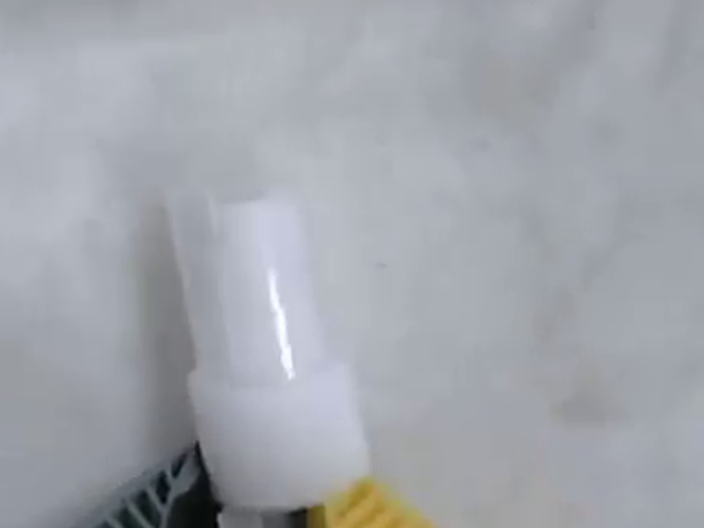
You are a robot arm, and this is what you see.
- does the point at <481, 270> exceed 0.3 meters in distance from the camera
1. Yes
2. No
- 2
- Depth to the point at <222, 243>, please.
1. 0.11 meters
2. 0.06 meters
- 1
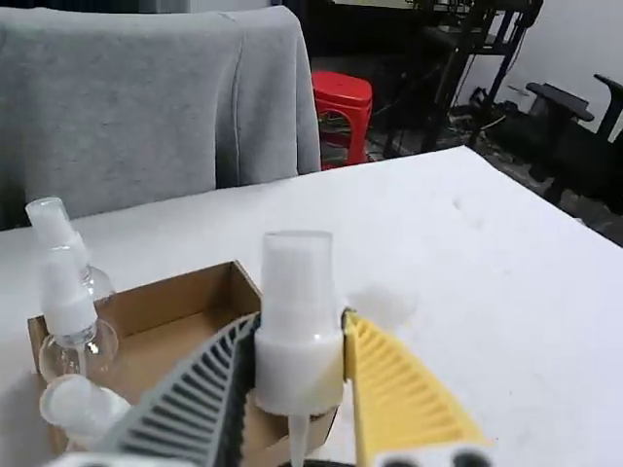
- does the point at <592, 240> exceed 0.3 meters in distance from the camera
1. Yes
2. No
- 1
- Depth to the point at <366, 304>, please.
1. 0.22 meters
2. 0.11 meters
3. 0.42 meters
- 3
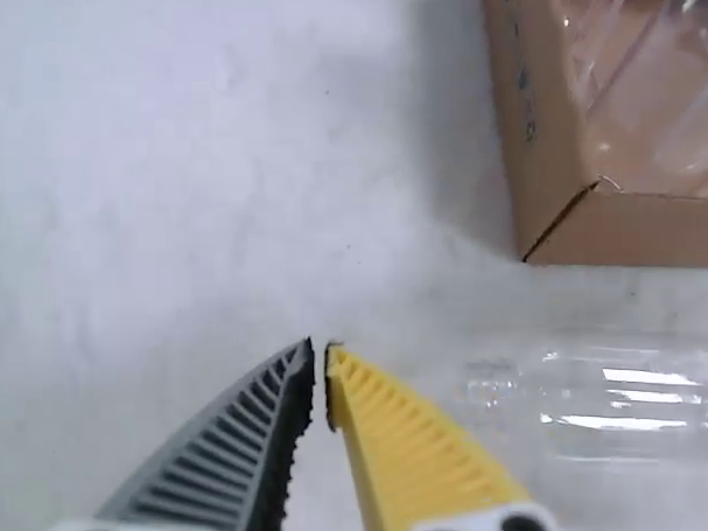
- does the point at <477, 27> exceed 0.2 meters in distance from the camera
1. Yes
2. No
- 1
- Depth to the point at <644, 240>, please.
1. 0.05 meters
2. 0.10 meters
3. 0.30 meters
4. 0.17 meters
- 4
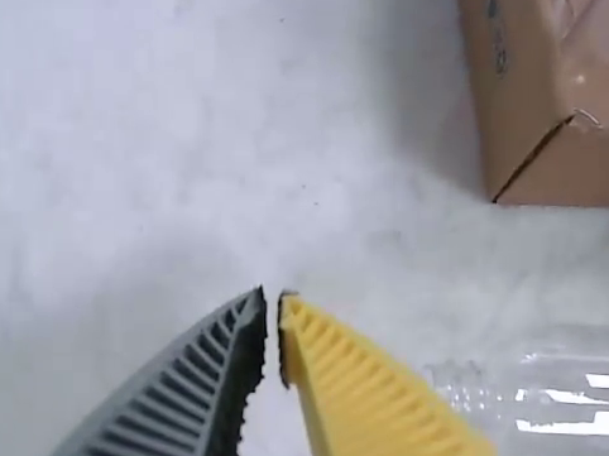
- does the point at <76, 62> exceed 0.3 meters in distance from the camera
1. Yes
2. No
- 2
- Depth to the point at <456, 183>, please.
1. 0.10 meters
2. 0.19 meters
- 2
